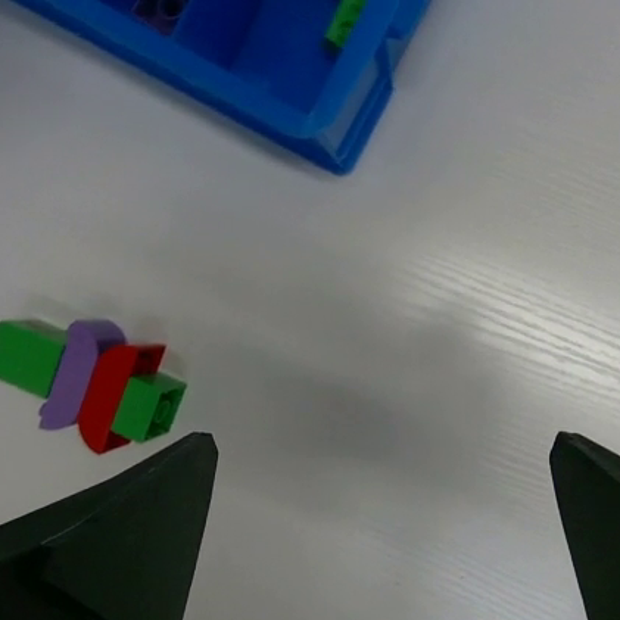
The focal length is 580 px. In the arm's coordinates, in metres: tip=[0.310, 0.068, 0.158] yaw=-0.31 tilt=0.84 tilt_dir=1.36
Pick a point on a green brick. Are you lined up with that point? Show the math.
Green brick: pixel (24, 357)
Going straight down, the gripper lands at: (418, 392)
Offset right in the image: about -0.210 m
Offset up in the image: about 0.020 m
Image right, in the arm's axes = (cos(yaw), sin(yaw)) = (cos(-0.31), sin(-0.31)) = (0.952, -0.305)
Image up, in the arm's axes = (-sin(yaw), cos(yaw)) = (0.305, 0.952)
Move = offset right * image right + offset up * image up = -0.210 * (0.952, -0.305) + 0.020 * (0.305, 0.952) = (-0.194, 0.083) m
Target = tip + move = (0.310, 0.068) + (-0.194, 0.083) = (0.116, 0.151) m
Length of the move = sqrt((-0.194)^2 + 0.083^2) = 0.211 m
Lined up (within 0.02 m)? 0.211 >= 0.02, so no
